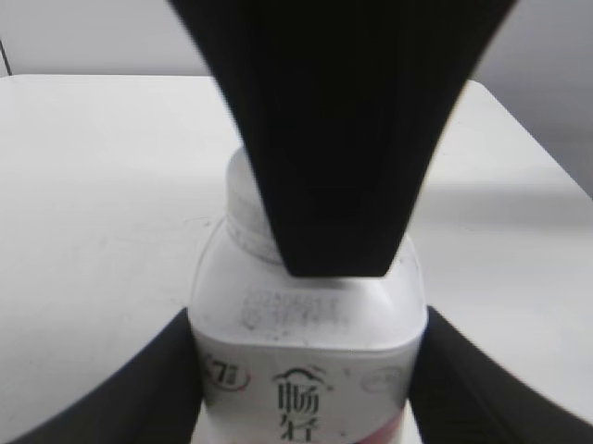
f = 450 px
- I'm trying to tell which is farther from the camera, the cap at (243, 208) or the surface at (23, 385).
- The surface at (23, 385)
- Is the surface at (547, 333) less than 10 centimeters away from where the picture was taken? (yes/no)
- No
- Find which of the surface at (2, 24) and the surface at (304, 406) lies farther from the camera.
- The surface at (2, 24)
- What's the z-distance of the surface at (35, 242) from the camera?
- Roughly 28.8 centimeters
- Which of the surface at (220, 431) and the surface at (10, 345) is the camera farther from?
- The surface at (10, 345)
